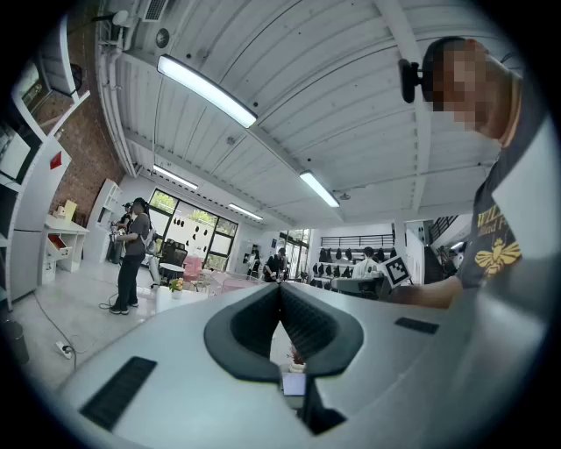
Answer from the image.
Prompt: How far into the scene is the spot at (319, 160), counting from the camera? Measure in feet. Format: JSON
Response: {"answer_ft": 6.9}

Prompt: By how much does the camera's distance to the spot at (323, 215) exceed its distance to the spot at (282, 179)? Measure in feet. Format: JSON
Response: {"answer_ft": 4.5}

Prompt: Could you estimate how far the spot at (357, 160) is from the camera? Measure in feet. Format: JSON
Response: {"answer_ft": 6.2}

